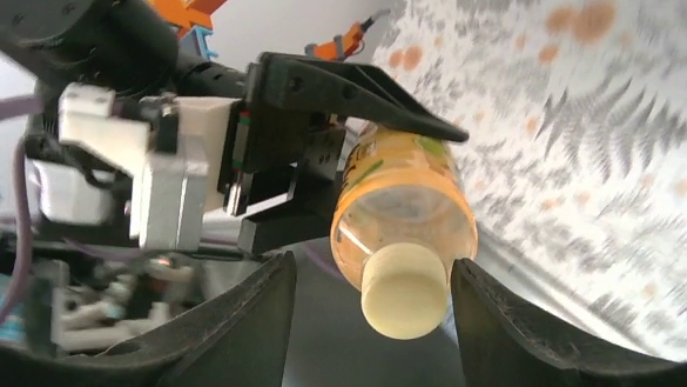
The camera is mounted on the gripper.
Relative to my fingertips, how far to the side is the pale bottle cap seen at (403, 291) in inches?
Answer: 0.4 in right
